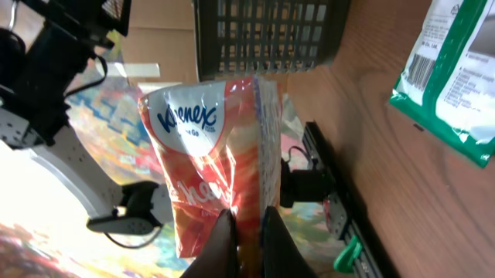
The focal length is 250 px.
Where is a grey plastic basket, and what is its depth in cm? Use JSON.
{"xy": [261, 35], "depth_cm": 46.2}
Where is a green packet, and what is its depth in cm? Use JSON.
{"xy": [444, 89], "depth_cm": 22.8}
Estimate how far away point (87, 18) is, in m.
0.295
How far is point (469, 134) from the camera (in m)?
0.208
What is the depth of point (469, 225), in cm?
21.9
